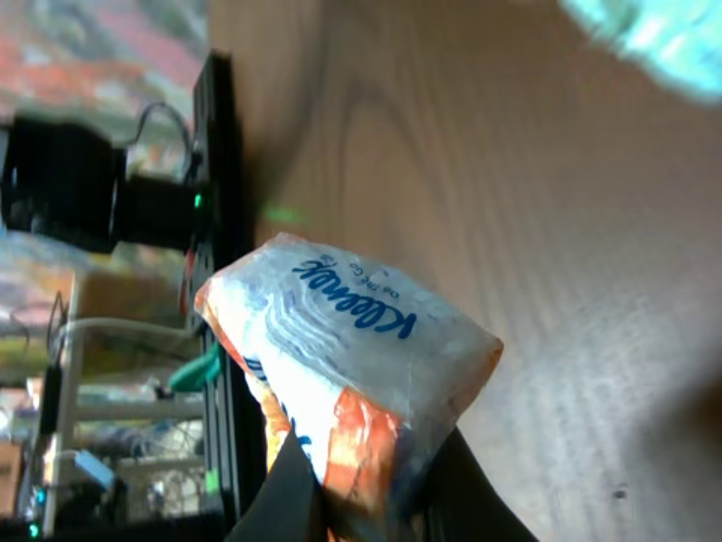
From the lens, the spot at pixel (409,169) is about 0.244 meters away.
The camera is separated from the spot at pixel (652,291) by 0.142 meters.
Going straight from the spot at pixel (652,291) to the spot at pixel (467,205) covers 0.084 meters.
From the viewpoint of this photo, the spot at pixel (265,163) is 0.400 meters away.
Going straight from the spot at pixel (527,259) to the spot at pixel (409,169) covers 0.087 meters.
